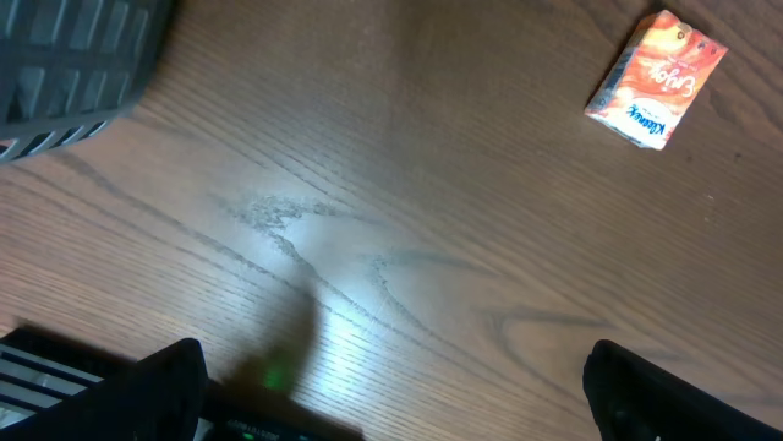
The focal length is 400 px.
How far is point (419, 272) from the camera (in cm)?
32.1
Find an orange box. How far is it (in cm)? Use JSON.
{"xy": [651, 86], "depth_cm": 25.6}
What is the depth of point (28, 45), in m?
0.156
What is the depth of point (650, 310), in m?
0.337
